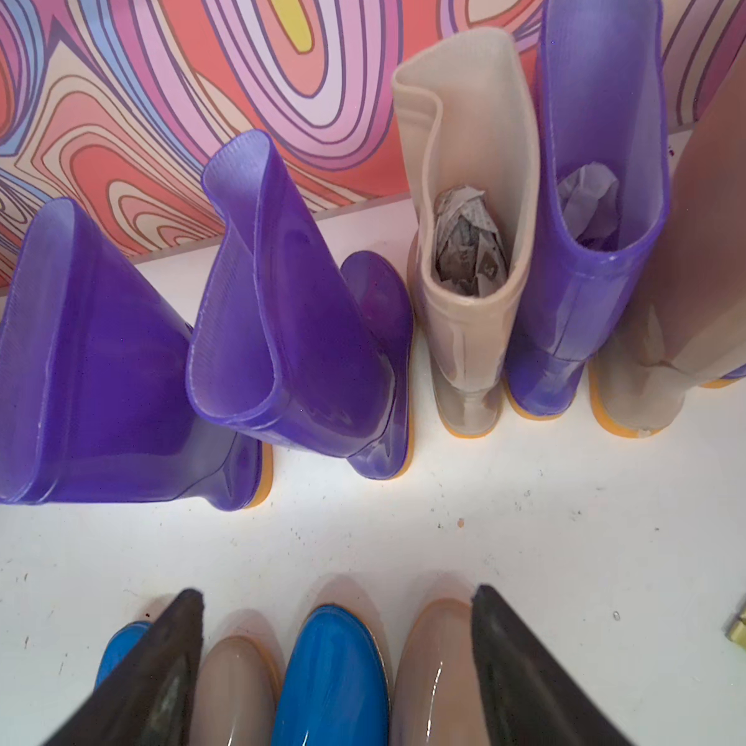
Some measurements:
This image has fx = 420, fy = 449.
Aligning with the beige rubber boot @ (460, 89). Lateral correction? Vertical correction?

Right 0.066 m, up 0.116 m.

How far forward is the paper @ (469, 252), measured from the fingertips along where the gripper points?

0.205 m.

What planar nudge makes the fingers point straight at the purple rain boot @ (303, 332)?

Left 0.019 m, up 0.011 m.

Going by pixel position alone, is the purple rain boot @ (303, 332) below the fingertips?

No.

